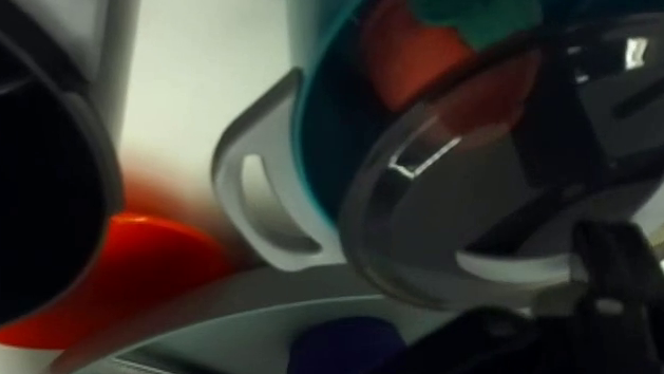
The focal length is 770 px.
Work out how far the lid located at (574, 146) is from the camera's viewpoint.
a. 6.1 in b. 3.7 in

a

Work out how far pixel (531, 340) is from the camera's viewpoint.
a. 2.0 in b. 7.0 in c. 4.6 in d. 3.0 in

c

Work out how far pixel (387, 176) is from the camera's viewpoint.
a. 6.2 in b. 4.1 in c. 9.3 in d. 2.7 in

a

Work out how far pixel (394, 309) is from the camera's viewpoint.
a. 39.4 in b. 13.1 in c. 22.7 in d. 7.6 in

b

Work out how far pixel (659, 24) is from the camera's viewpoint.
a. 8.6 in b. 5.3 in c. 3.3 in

b

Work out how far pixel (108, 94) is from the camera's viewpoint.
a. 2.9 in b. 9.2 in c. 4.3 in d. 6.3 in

d

